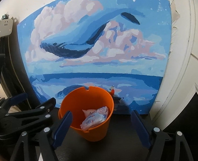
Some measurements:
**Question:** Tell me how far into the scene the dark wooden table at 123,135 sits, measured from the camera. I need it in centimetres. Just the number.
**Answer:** 24.0

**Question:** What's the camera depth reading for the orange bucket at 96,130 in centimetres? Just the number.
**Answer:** 14.8

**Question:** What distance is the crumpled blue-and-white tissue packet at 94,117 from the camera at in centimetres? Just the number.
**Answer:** 16.0

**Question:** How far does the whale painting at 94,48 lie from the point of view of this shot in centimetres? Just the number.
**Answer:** 20.3

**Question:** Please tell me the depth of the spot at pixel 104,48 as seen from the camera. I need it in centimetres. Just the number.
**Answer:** 19.8

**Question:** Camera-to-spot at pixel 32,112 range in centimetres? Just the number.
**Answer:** 8.8

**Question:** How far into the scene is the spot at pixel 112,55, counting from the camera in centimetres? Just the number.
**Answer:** 20.5

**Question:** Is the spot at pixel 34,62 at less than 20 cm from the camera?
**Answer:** no

